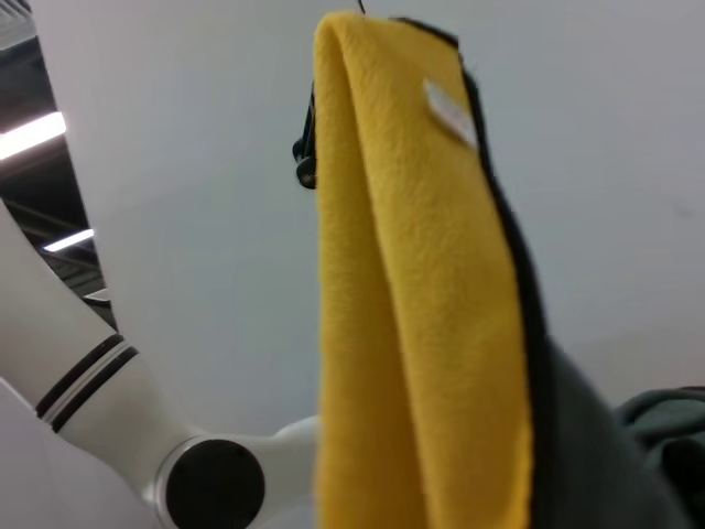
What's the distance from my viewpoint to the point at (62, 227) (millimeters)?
3487 millimeters or so.
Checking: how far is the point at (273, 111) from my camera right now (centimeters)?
Estimated at 75.2 centimeters.
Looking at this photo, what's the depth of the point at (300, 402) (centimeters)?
Roughly 70.2 centimeters from the viewpoint.
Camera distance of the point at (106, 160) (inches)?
30.0 inches.
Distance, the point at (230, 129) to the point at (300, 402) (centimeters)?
I'd say 31.3 centimeters.
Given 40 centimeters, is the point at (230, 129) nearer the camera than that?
No
